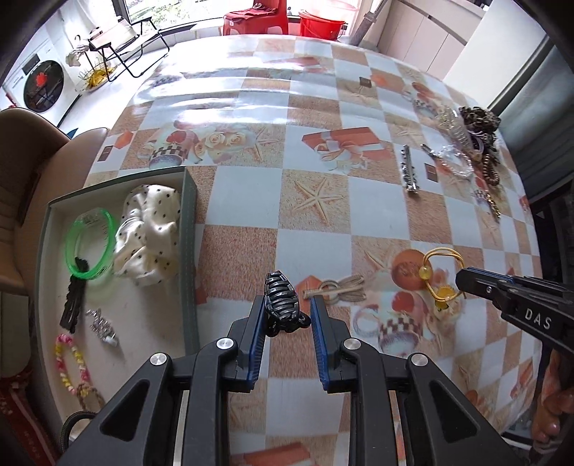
Query: Please tell me the depth of point x=125, y=180 as seen from the camera.
(A) 3.2 inches
(B) 24.5 inches
(C) 6.3 inches
(D) 12.4 inches
Result: (C)
Query: How far does point x=209, y=219 sit from point x=381, y=312?
(A) 4.4 inches
(B) 6.9 inches
Result: (B)
Query: Which has the lower depth value, point x=316, y=58 or point x=196, y=124?
(A) point x=196, y=124
(B) point x=316, y=58
Result: (A)
Query: what's the real distance point x=196, y=124 to point x=270, y=341
(A) 6.8 inches
(B) 4.8 inches
(C) 13.9 inches
(D) 9.8 inches
Result: (D)
Query: Depth to point x=381, y=312, please.
(A) 28.8 inches
(B) 57.9 inches
(C) 14.3 inches
(D) 7.1 inches
Result: (D)
Query: Tell me how far into the scene point x=270, y=341 sits, measured from the camera.
(A) 22.3 inches
(B) 14.9 inches
(C) 6.6 inches
(D) 9.9 inches
Result: (C)
Query: Tell me the distance between the camera and point x=198, y=274.
(A) 3.5 inches
(B) 0.9 inches
(C) 1.8 inches
(D) 7.0 inches
Result: (D)
Query: Depth estimate for point x=209, y=219, please.
(A) 7.5 inches
(B) 11.1 inches
Result: (A)
